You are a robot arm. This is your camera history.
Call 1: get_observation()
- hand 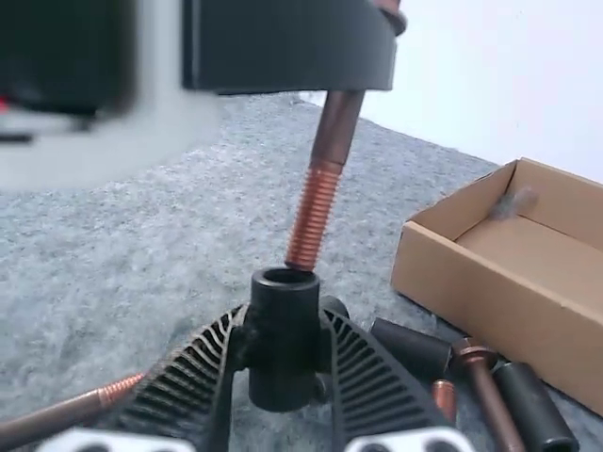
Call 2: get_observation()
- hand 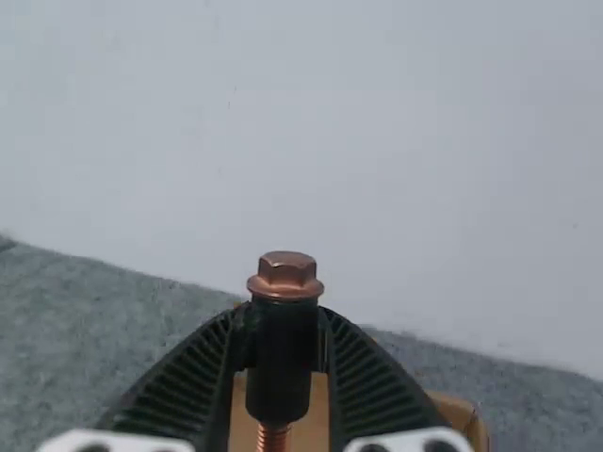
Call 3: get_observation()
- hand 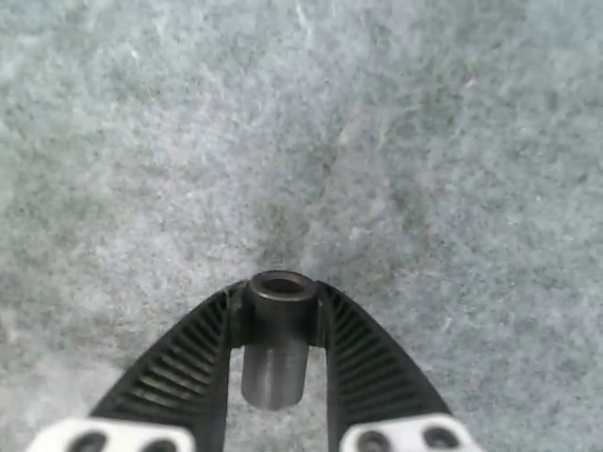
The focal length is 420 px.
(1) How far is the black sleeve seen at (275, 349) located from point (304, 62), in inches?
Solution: The distance is about 3 inches.
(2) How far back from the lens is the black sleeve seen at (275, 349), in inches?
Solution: Somewhere near 4 inches.
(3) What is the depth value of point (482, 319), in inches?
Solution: Somewhere near 5 inches.
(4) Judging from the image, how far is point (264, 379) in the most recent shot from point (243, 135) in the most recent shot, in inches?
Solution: Around 3 inches.
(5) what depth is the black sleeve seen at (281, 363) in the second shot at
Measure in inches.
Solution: 4 inches.
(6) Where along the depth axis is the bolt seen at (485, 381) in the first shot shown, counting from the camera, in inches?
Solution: The depth is 7 inches.
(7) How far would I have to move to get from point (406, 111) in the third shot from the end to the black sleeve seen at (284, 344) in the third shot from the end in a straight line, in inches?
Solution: Estimated: 16 inches.
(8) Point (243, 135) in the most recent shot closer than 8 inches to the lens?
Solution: Yes.
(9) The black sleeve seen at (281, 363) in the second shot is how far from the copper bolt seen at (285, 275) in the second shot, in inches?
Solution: Roughly 1 inch in a straight line.
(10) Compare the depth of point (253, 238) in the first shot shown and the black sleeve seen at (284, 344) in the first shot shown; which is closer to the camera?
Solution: The black sleeve seen at (284, 344) in the first shot shown.
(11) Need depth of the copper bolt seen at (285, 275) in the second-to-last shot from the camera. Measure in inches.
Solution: Roughly 4 inches.
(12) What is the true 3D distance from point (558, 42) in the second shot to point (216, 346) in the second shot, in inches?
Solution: It's about 11 inches.
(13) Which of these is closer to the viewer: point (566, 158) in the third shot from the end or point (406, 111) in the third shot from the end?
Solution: Point (566, 158) in the third shot from the end.
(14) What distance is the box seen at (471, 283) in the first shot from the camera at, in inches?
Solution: Estimated at 8 inches.
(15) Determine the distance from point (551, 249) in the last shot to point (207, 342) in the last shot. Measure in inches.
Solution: 4 inches
